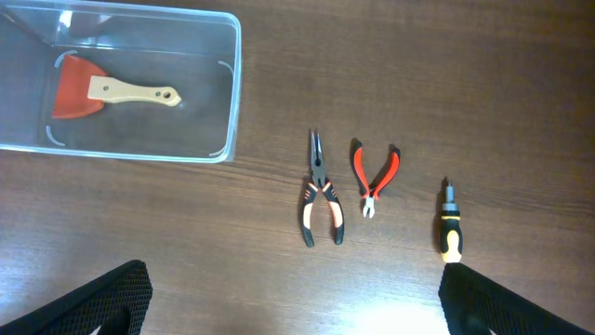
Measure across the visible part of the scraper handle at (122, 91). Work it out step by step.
Actual size ≈ 13.0 cm
Endpoints: (89, 86), (180, 101)
Size in pixels = √((180 − 89)² + (101 − 86)²) = 92 px
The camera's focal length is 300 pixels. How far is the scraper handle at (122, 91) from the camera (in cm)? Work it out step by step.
Depth = focal length × actual size ÷ size in pixels = 300 × 13.0 ÷ 92 = 42.4 cm
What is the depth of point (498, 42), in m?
0.487
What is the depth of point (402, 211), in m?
0.453
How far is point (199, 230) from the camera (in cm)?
44.0
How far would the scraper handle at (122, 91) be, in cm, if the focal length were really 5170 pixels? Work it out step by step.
Depth = focal length × actual size ÷ size in pixels = 5170 × 13.0 ÷ 92 = 730.5 cm
